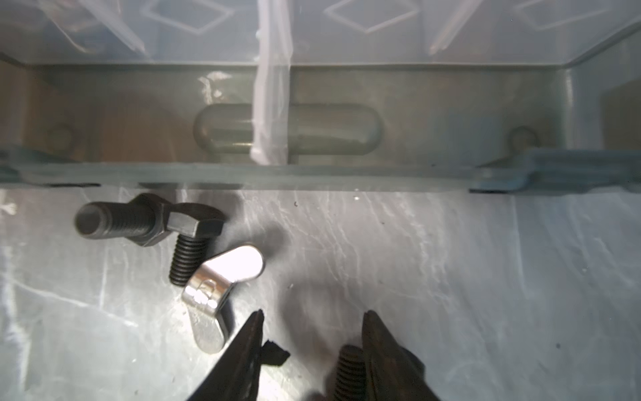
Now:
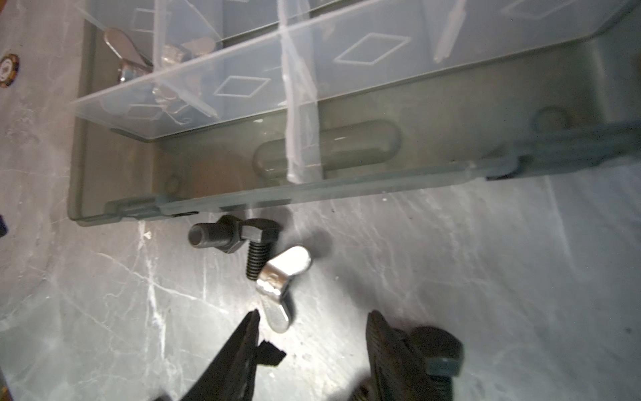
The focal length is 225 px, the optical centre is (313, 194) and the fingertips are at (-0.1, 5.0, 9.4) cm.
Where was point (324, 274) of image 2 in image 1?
[276, 280]
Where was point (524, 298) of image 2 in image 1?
[480, 314]
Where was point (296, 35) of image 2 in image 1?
out of view
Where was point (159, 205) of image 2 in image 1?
[17, 166]
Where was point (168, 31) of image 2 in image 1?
out of view
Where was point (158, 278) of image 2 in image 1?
[22, 274]
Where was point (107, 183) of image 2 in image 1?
out of view
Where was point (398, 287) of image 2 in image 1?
[361, 299]
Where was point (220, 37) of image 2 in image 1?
out of view
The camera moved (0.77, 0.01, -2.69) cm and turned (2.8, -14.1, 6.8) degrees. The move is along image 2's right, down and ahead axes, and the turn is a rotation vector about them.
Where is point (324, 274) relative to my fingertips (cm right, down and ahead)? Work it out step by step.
In image 1: (276, 280)
Lens distortion: small
With the camera's turn undone = (276, 280) rotated by (-2.8, 14.1, -6.8) degrees = (343, 293)
Parallax in x = 343 − 324 = 19 px
Pixels from centre = 343 − 313 = 30 px
Depth = (focal length × move right − pixels from centre × move ahead) / parallax = (225 × 0.77 − 30 × (-2.69)) / 19 = (173.25 − (-80.7)) / 19 = 253.95 / 19 = 13.4 cm
Right of the camera ≈ 0.6 cm
Down from the camera ≈ 4.5 cm
From the fingertips = (right, down, depth) − fingertips = (0.6, 4.5, 13.4) − (-0.1, 5.0, 9.4) = (0.7, -0.5, 4.0) cm
Between the fingers? no
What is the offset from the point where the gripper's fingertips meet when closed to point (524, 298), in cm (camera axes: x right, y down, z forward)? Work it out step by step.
In image 1: (480, 314)
Lens distortion: small
With the camera's turn undone = (480, 314) rotated by (-2.8, 14.1, -6.8) degrees = (616, 334)
Parallax in x = 616 − 524 = 92 px
Pixels from centre = 616 − 313 = 303 px
Depth = (focal length × move right − pixels from centre × move ahead) / parallax = (225 × 0.77 − 303 × (-2.69)) / 92 = (173.25 − (-815.07)) / 92 = 988.32 / 92 = 10.7 cm
Right of the camera ≈ 10.1 cm
Down from the camera ≈ 4.7 cm
From the fingertips = (right, down, depth) − fingertips = (10.1, 4.7, 10.7) − (-0.1, 5.0, 9.4) = (10.2, -0.3, 1.3) cm
Between the fingers? no
